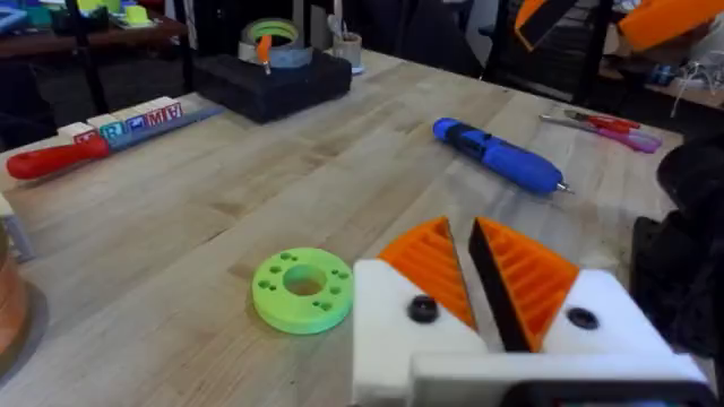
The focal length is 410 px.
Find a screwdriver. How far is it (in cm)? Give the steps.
Position in the image: (522, 165)
Edge pixels: (437, 119), (569, 192)
Size in pixels = √((569 - 437)² + (192 - 119)²) = 151 px
True size ≈ 21.8 cm
Depth = focal length × true size / size in pixels = 410 × 21.8 / 151 = 59.2 cm
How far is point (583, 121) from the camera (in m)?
0.779
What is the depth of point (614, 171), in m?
0.636
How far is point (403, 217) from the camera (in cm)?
48.4
